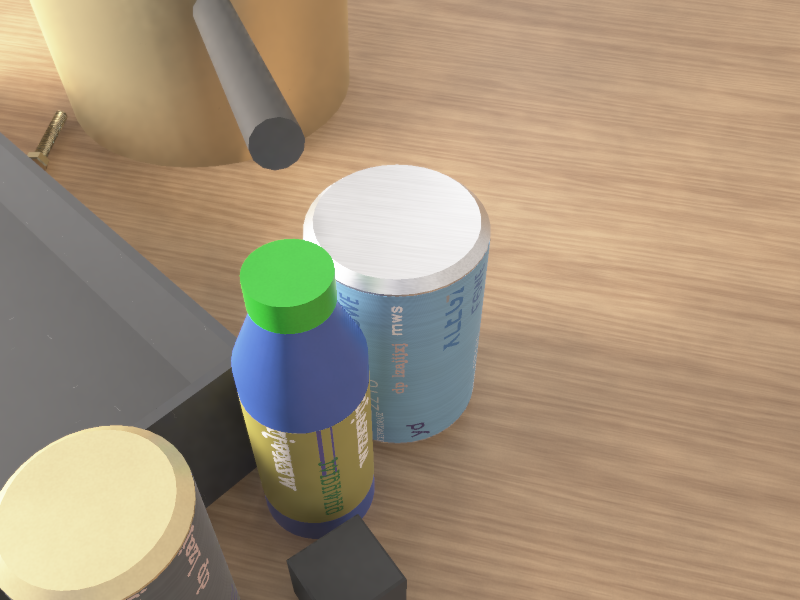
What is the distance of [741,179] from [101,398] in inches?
15.51

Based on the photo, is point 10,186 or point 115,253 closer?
point 115,253

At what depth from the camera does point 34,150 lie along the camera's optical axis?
20.43 inches

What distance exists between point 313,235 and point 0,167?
224mm

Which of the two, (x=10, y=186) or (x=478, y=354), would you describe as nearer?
(x=478, y=354)

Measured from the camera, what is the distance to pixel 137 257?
348 mm

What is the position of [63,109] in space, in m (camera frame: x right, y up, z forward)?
(-0.231, 0.131, 0.549)

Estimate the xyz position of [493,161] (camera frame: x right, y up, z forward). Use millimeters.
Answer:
(60, 88, 511)

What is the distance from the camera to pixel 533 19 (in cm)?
62.9

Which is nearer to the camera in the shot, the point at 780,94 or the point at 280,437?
the point at 280,437

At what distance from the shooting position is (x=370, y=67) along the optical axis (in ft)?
1.914

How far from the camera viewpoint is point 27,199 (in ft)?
1.398

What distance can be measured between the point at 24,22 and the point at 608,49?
17.78 inches

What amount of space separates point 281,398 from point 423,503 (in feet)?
0.373

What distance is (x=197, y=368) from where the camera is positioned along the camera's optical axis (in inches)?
14.49

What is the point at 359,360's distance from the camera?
278 mm

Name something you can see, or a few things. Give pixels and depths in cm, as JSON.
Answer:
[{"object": "bottle", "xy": [304, 389], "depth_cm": 26.6}, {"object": "bolt", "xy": [48, 140], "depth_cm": 51.2}]

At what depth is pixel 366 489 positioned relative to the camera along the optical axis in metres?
0.336
